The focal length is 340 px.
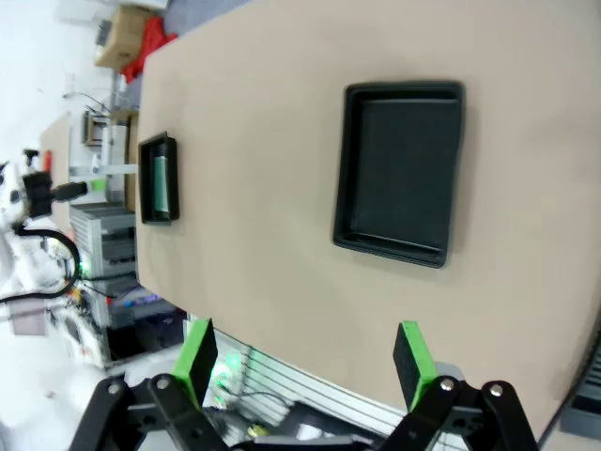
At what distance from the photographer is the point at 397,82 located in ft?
1.059

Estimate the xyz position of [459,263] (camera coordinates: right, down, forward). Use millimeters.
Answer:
(172, 32, 334)

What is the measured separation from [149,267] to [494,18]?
0.827 m

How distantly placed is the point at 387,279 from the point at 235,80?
396mm

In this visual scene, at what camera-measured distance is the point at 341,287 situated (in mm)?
433

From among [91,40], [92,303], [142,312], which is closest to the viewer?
[92,303]

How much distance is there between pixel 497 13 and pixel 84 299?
2031 millimetres

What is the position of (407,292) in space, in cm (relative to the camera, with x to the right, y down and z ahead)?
(12.5, 6.9, 37.7)

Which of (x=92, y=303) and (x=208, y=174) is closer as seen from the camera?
(x=208, y=174)

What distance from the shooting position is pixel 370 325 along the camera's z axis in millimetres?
412

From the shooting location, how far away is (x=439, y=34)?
0.309 metres

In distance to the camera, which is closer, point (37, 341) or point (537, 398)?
point (537, 398)

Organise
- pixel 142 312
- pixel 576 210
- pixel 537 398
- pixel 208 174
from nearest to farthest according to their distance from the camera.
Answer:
pixel 576 210
pixel 537 398
pixel 208 174
pixel 142 312

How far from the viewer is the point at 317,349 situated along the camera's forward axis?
0.468 meters

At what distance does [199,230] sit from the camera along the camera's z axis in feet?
2.009

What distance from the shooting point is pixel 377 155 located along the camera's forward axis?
1.247ft

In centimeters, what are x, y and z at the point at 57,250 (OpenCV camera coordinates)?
(-169.9, 11.8, 191.9)

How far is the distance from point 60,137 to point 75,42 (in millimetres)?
1867

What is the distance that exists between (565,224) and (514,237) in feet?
0.193

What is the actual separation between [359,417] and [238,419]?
14.62 inches

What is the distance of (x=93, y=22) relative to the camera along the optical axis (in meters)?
2.363

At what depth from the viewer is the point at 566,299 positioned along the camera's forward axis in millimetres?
261

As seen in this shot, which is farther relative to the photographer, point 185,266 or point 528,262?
point 185,266
